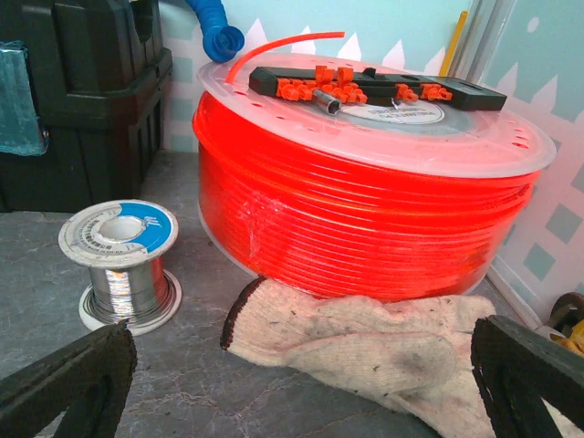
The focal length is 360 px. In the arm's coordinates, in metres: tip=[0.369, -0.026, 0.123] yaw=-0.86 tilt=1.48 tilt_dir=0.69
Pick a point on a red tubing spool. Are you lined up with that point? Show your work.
Red tubing spool: at (329, 224)
Where the gripper would land if lowered vertically: below the picture
Offset right in the picture ≈ 0.028 m
Offset up in the picture ≈ 0.126 m
Picture right, in the arm's axes = (cos(yaw), sin(yaw)) = (cos(-0.86), sin(-0.86)) = (0.652, -0.758)
Picture up, in the arm's axes = (-sin(yaw), cos(yaw)) = (0.758, 0.652)
Move = offset right × picture right + offset up × picture up = 0.028 × (0.652, -0.758) + 0.126 × (0.758, 0.652) = (0.114, 0.061) m
Target = tip + move = (0.369, -0.026) + (0.114, 0.061) = (0.483, 0.035) m
Length of the move = √(0.114² + 0.061²) = 0.129 m
Lined up (within 0.02 m)? 0.129 ≥ 0.02, so no
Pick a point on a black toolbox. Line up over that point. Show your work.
Black toolbox: at (100, 64)
Where the gripper would land if lowered vertically: below the picture
Offset right in the picture ≈ -0.137 m
Offset up in the picture ≈ 0.192 m
Picture right, in the arm's axes = (cos(yaw), sin(yaw)) = (cos(-0.86), sin(-0.86)) = (0.652, -0.758)
Picture up, in the arm's axes = (-sin(yaw), cos(yaw)) = (0.758, 0.652)
Move = offset right × picture right + offset up × picture up = -0.137 × (0.652, -0.758) + 0.192 × (0.758, 0.652) = (0.056, 0.229) m
Target = tip + move = (0.369, -0.026) + (0.056, 0.229) = (0.425, 0.203) m
Length of the move = √(0.056² + 0.229²) = 0.236 m
Lined up already (within 0.02 m)? 0.236 ≥ 0.02, so no
